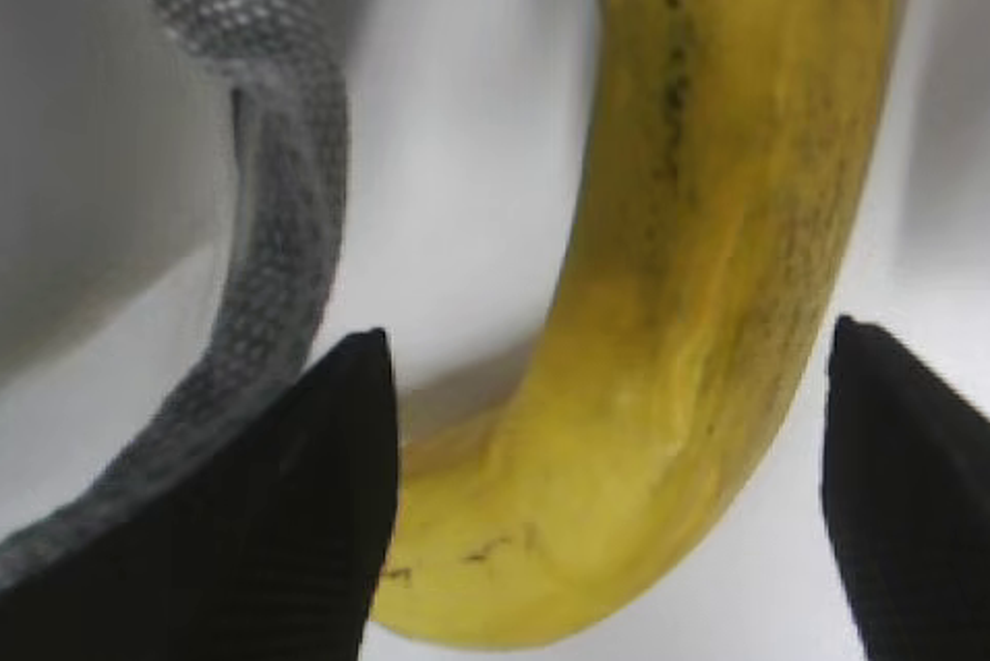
For the TCP to aim directly at the banana at pixel (759, 40), the required in-plane correction is 0.018 meters right and 0.041 meters up.
The approach-axis offset between the TCP and the banana at pixel (759, 40) is 0.011 meters.
